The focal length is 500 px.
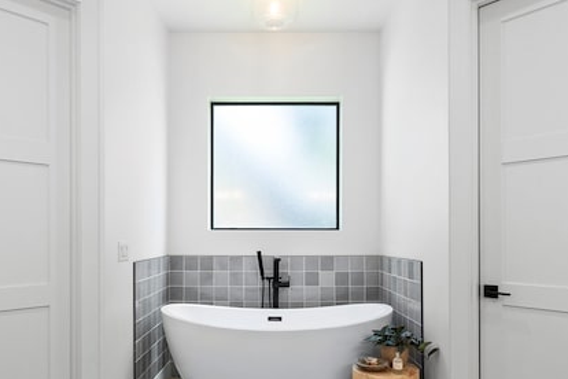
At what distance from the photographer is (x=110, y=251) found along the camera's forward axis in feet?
8.21

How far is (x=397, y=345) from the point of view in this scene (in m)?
2.72

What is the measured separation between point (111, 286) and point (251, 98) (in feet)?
6.25

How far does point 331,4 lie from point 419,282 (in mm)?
1871

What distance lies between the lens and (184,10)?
3.40 m

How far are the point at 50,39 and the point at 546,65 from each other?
7.30 feet

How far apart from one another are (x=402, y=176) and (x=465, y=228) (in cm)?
86

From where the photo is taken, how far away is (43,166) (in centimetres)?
225

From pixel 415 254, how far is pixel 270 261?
1.18 metres

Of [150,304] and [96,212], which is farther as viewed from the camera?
[150,304]

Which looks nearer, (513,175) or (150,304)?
(513,175)

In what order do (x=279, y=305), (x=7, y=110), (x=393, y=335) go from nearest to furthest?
(x=7, y=110)
(x=393, y=335)
(x=279, y=305)

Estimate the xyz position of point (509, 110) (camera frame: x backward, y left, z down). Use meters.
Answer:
(-2.34, -1.03, -0.36)

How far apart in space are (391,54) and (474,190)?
1437mm

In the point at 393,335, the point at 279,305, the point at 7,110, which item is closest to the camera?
the point at 7,110

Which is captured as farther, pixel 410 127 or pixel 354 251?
pixel 354 251

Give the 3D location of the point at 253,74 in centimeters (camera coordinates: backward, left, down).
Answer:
(-382, 24, -87)

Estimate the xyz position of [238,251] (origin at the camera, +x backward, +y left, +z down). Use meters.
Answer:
(-3.77, 0.35, 0.47)

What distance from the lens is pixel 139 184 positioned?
2.98 meters

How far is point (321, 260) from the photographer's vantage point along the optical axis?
376 centimetres

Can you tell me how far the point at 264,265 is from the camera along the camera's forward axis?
3.73 metres

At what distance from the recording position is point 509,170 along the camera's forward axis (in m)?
2.34

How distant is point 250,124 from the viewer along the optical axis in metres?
3.92
